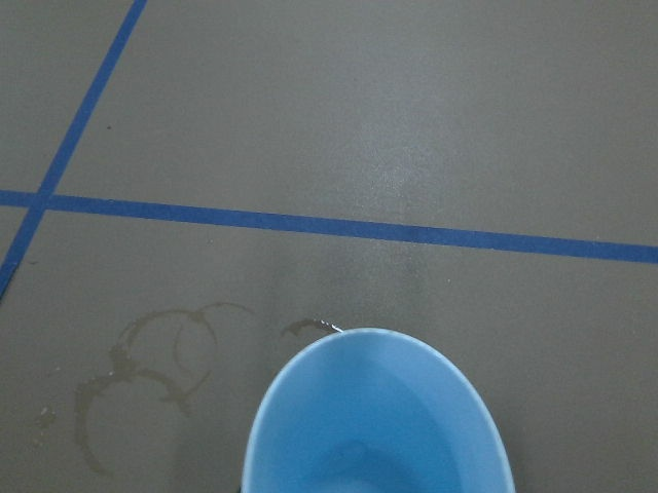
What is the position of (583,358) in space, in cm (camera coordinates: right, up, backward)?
(11.9, -5.3, -22.1)

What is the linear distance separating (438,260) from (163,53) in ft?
0.763

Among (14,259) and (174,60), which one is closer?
(14,259)

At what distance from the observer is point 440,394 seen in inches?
6.21

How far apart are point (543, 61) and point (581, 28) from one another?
4.5cm

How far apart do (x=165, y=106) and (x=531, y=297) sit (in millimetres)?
243

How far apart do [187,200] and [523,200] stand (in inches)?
7.38

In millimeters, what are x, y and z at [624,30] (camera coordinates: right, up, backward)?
(203, 147, -324)

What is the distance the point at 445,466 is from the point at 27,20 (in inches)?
15.70

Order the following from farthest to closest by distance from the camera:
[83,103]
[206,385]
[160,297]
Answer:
[83,103]
[160,297]
[206,385]

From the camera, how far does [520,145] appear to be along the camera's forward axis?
28.0cm

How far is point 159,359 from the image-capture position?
225 mm

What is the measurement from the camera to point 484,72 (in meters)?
0.308

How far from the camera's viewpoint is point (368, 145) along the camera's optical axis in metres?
0.283

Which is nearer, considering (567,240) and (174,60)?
(567,240)

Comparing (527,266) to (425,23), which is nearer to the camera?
(527,266)

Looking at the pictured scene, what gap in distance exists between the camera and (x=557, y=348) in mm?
223

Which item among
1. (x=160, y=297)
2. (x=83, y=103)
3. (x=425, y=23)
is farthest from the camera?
(x=425, y=23)

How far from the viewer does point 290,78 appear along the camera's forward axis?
0.310 meters

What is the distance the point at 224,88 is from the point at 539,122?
0.198m

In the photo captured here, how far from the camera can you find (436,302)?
0.772ft

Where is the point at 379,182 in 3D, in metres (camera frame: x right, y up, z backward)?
(0.029, 0.036, -0.270)

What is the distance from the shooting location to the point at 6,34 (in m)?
0.338
